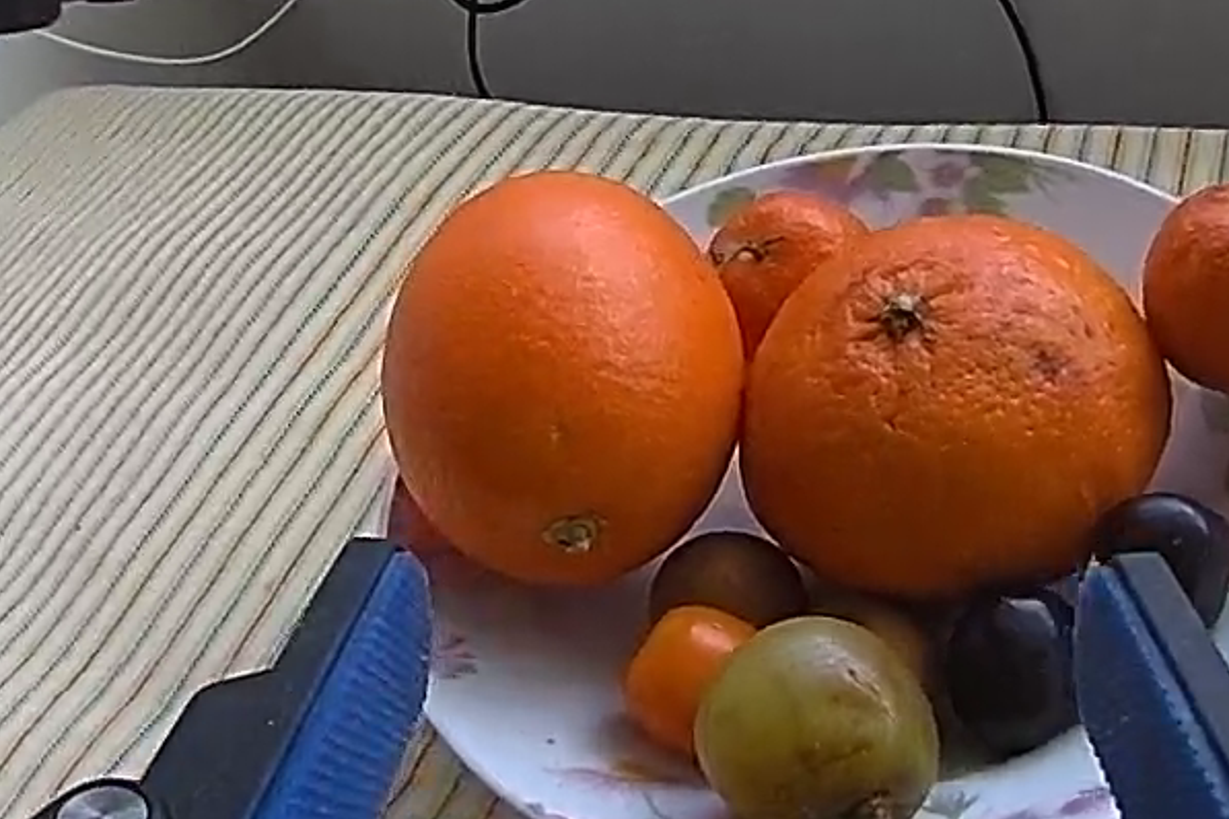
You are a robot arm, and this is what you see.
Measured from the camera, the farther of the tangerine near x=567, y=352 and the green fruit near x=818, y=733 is the tangerine.
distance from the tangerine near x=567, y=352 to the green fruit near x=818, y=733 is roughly 7 cm
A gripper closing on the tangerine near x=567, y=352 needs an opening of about 6 cm.
